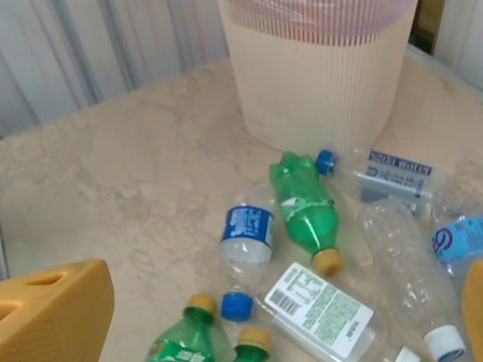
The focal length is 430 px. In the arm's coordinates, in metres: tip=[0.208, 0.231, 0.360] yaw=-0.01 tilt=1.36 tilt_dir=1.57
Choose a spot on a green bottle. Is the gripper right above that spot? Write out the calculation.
Green bottle: at (306, 205)
Spot straight below the gripper: below the image
Gap right in the image ~ 0.012 m
Gap up in the image ~ 0.259 m
Image right, in the arm's axes = (cos(yaw), sin(yaw)) = (cos(-0.01), sin(-0.01)) = (1.000, -0.010)
Image up, in the arm's axes = (-sin(yaw), cos(yaw)) = (0.010, 1.000)
Move = gap right * image right + gap up * image up = 0.012 * (1.000, -0.010) + 0.259 * (0.010, 1.000) = (0.015, 0.259) m
New position = tip + move = (0.208, 0.231) + (0.015, 0.259) = (0.223, 0.490) m
Distance to move = sqrt(0.015**2 + 0.259**2) = 0.259 m
Lined up (within 0.02 m)? 0.259 >= 0.02, so no
